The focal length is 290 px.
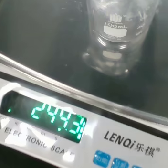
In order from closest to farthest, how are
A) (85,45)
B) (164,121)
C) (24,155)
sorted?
(164,121)
(85,45)
(24,155)

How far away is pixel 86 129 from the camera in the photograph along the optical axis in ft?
0.81

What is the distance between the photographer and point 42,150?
26.3cm

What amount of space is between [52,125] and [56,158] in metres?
0.03

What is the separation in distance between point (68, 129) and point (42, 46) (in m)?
0.07

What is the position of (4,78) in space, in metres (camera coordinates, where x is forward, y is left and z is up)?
(0.251, 0.068, 0.005)

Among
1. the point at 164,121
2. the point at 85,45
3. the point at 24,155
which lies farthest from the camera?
the point at 24,155

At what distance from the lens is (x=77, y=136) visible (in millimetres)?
251

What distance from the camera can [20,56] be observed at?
230 mm

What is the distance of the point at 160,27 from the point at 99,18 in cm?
4.9

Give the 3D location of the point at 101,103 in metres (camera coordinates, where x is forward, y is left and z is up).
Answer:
(0.217, -0.013, -0.015)

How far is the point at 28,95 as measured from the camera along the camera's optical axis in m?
0.25

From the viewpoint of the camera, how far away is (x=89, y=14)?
237mm

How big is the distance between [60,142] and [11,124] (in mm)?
48

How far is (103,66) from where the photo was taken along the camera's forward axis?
228 mm

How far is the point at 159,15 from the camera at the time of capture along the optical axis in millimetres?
235

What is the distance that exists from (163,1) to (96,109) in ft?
0.34

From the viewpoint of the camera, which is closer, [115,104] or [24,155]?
[115,104]

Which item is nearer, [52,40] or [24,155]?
[52,40]

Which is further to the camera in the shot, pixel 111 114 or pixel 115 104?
pixel 111 114

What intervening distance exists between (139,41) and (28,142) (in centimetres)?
13.1

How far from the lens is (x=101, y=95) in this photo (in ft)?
0.72

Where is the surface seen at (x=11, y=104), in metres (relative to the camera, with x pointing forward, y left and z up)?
(0.258, 0.064, -0.018)
